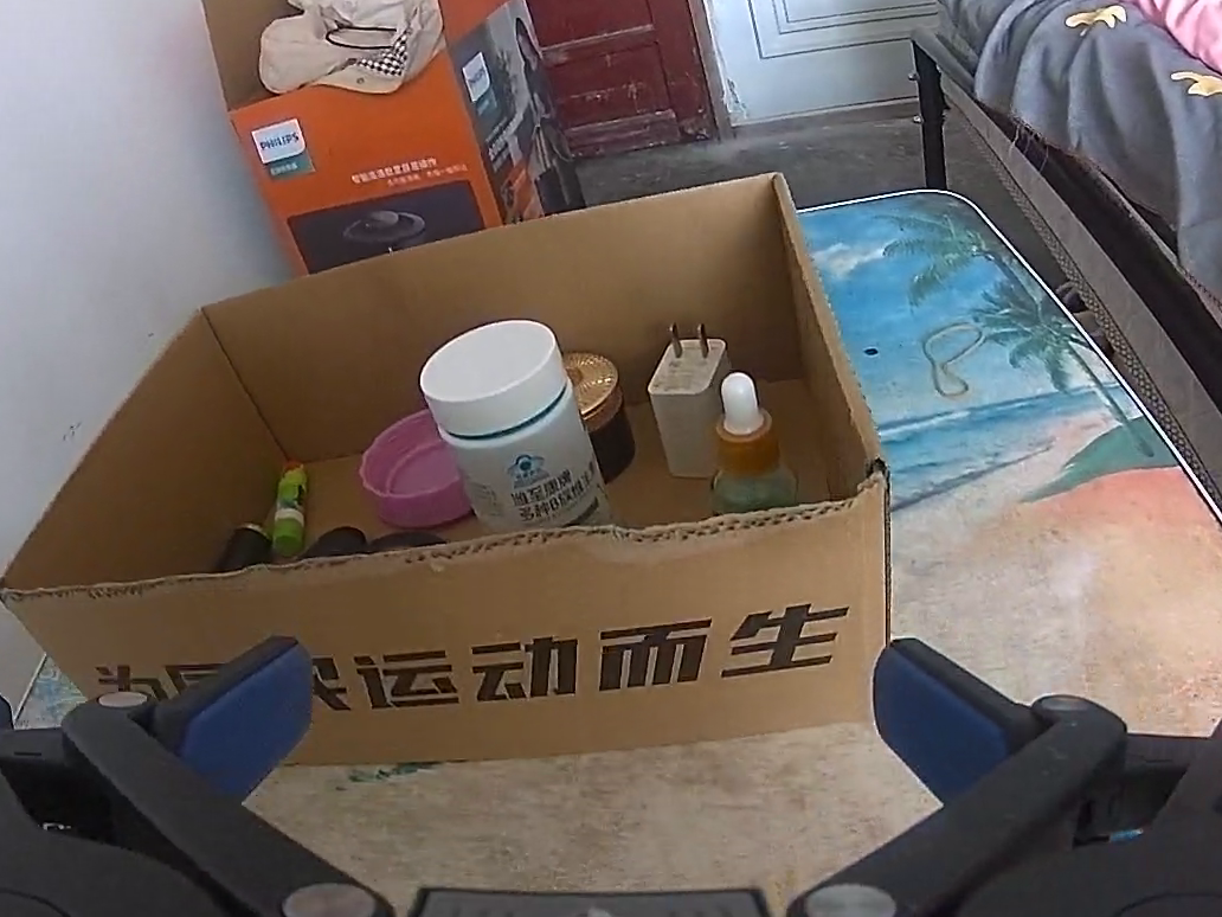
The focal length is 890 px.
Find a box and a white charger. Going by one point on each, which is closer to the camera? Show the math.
Box: pixel (680, 622), depth ~ 25.2 cm
White charger: pixel (686, 386), depth ~ 38.6 cm
Compare the depths: 25.2 < 38.6
Closer to the camera: box
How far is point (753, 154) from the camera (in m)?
1.962
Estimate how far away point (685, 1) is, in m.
1.896
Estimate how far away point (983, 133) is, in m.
1.115
